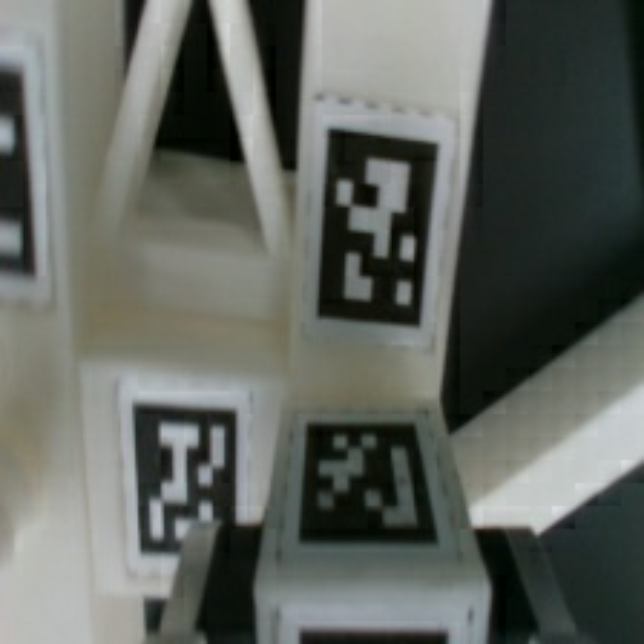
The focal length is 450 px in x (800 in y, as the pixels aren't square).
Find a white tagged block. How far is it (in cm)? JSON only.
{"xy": [366, 533], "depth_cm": 6.4}
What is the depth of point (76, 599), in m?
0.10
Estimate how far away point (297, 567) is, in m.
0.06
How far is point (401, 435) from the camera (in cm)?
7.7
